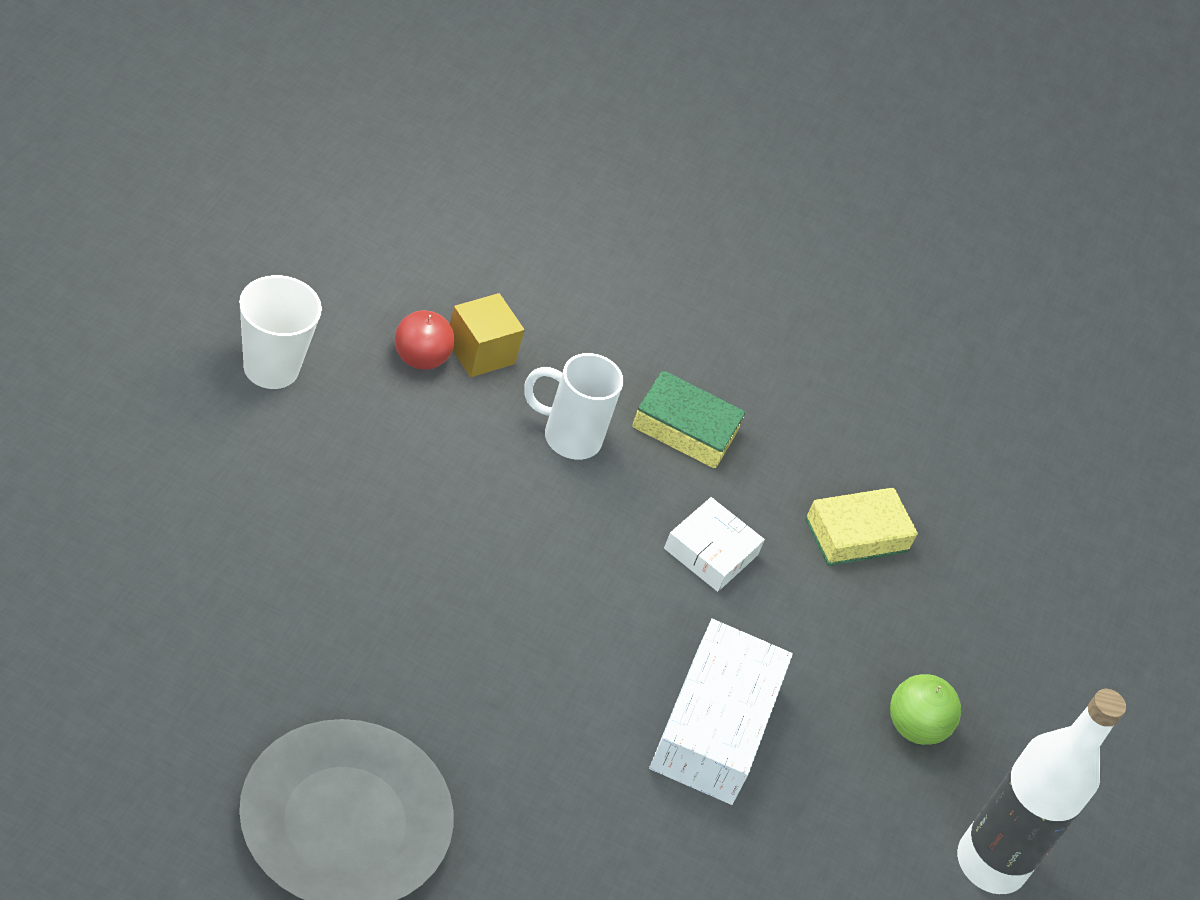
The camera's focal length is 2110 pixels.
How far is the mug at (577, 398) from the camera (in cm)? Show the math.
Real size ≈ 10.7 cm
Edges: (566, 364), (596, 453)
Size in pixels = √((596 - 566)² + (453 - 364)²) = 94 px
Depth = focal length · real size / size in pixels = 2110 · 10.7 / 94 = 240.2 cm
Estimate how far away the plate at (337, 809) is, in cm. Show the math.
Real size ≈ 20.1 cm
Edges: (240, 809), (452, 809)
Size in pixels = 452 - 240 = 212 px
Depth = focal length · real size / size in pixels = 2110 · 20.1 / 212 = 200.1 cm
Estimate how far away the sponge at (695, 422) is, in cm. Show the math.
Real size ≈ 10.9 cm
Edges: (645, 397), (731, 440)
Size in pixels = √((731 - 645)² + (440 - 397)²) = 96 px
Depth = focal length · real size / size in pixels = 2110 · 10.9 / 96 = 239.6 cm
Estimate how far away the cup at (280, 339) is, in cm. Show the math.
Real size ≈ 12.2 cm
Edges: (280, 276), (280, 387)
Size in pixels = 387 - 276 = 111 px
Depth = focal length · real size / size in pixels = 2110 · 12.2 / 111 = 231.9 cm
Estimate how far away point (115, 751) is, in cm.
200.3
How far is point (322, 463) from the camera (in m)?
2.274
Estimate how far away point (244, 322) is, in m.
2.251
